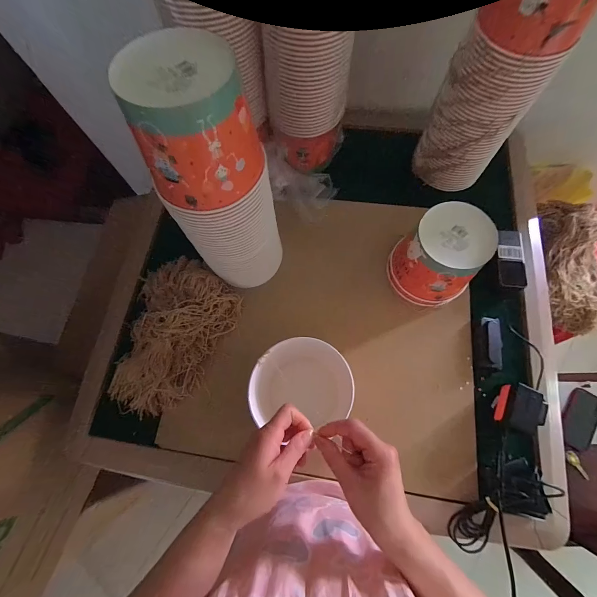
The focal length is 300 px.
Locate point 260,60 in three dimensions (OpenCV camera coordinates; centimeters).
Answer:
(-6.8, -41.9, 52.2)

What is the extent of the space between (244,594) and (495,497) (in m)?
0.44

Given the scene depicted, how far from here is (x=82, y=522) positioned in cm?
81.4

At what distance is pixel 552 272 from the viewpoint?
0.76 meters

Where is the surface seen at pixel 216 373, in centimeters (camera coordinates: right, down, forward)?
(-17.3, 15.9, 62.3)

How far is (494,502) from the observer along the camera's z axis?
48.2 centimetres

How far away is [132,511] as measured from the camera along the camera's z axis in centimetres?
93.4

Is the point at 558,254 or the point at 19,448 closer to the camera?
the point at 19,448

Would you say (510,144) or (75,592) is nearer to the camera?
(510,144)

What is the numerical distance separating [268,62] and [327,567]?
741 mm

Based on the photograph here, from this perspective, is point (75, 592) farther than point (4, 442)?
Yes

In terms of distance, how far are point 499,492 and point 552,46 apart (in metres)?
0.69

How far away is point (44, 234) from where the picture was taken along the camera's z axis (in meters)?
0.63

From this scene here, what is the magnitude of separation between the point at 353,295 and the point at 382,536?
1.547ft

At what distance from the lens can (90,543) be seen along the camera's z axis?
834 mm

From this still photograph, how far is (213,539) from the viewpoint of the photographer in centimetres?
26.9

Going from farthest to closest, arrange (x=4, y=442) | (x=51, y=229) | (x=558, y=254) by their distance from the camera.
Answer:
1. (x=558, y=254)
2. (x=51, y=229)
3. (x=4, y=442)

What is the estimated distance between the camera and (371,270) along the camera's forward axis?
67.8cm

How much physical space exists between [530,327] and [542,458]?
0.24m

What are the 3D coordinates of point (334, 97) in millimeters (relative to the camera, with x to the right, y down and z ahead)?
(71, -391, 578)

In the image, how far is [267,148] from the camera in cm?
71.2

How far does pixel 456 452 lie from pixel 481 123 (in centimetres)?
60.5

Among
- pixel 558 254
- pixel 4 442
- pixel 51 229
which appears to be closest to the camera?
pixel 4 442
